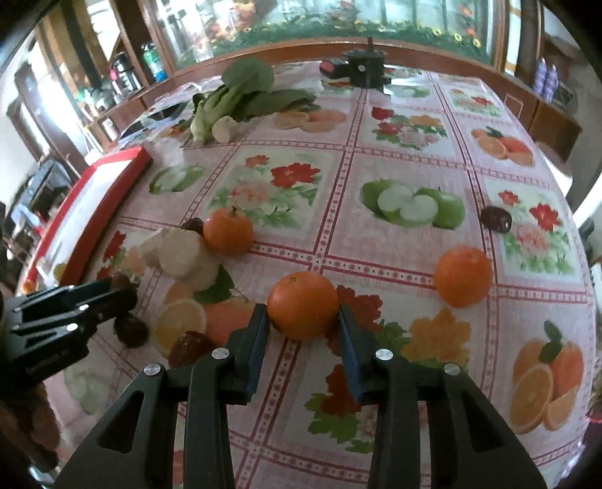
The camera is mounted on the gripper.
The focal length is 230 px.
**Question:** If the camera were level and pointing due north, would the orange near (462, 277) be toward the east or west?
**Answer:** east

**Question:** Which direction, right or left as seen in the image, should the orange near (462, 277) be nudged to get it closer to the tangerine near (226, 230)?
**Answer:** left

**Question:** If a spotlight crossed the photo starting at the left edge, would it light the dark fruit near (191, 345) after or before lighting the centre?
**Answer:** before

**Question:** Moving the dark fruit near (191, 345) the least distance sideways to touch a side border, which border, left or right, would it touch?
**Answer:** left

